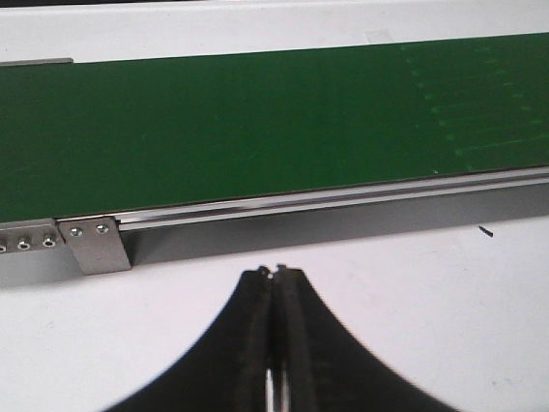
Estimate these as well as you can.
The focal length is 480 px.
How far off is the spot at 53,316 from whoever took this picture, in centimeters?
33.6 cm
What's the as-the-crow-flies distance from the spot at 219,290 to the spot at 53,316, in centimeters?
11.6 cm
How far off is the spot at 470,384 from the spot at 273,123, in centimeters?
22.8 cm
Determine whether the spot at 534,100 or the spot at 328,333 is closer to the camera.
the spot at 328,333
In three-dimensional space, how far apart are the spot at 433,92 and the spot at 534,100, in centimeters?
8.3 cm
Find the depth of the spot at 273,123. (in centimeters)
35.7 cm
